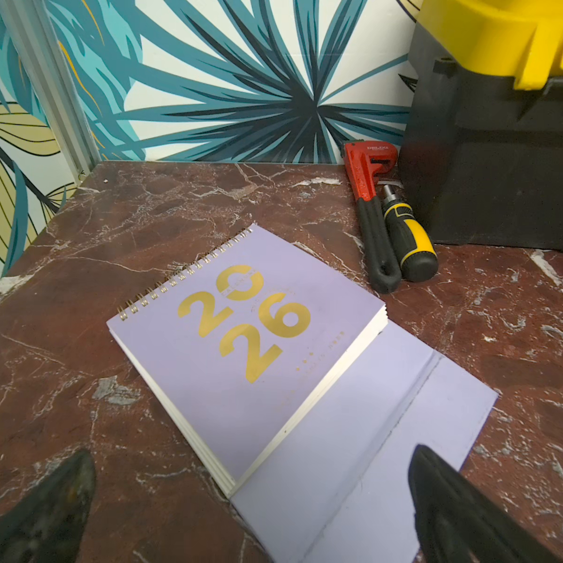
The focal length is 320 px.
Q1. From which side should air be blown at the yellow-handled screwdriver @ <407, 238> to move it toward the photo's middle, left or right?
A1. right

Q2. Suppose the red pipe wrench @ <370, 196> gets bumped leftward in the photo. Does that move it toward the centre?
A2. yes

